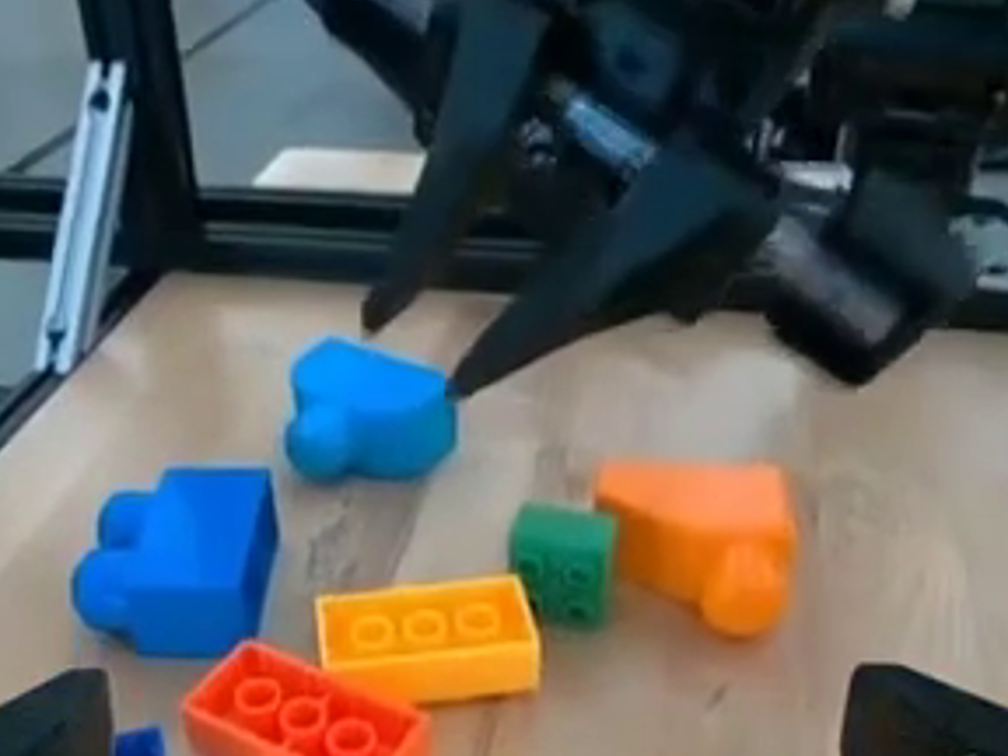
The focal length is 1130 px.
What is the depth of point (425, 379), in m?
0.436
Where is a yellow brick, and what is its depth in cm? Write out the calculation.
Position in the image: (432, 631)
Opposite edges: (316, 654), (536, 632)
Size in the image = √((536 - 316)² + (654 - 632)²) = 221 px
Actual size ≈ 6.7 cm
Distance from the camera = focal length × actual size / size in the image = 1130 × 6.7 / 221 = 34.3 cm
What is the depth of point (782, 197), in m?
0.271
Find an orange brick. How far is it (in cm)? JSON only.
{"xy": [309, 733], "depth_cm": 30.8}
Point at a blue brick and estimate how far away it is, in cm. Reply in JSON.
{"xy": [190, 558], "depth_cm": 35.6}
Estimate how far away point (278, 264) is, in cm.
58.5
